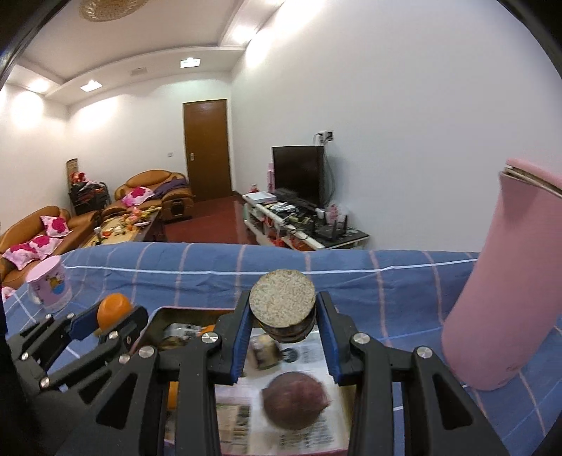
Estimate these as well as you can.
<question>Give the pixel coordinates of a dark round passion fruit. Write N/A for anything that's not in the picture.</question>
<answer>(295, 400)</answer>
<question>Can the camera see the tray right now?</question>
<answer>Yes.</answer>
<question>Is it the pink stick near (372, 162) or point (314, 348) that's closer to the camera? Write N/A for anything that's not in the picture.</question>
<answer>N/A</answer>
